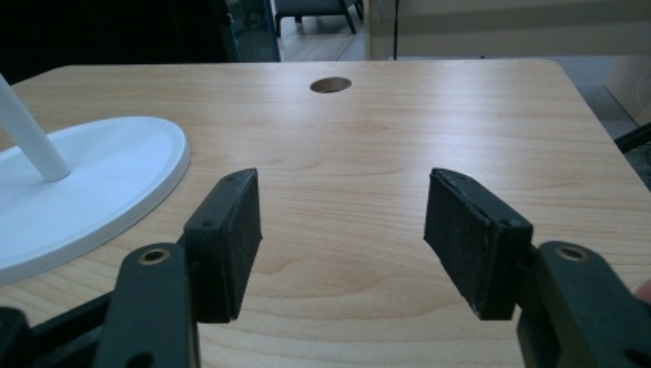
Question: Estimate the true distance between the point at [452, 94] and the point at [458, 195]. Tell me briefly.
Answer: Somewhere around 11.4 inches.

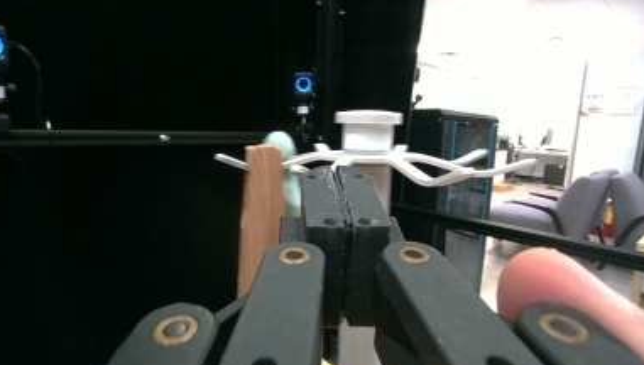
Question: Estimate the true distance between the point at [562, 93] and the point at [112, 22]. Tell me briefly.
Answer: Somewhere around 169.0 inches.

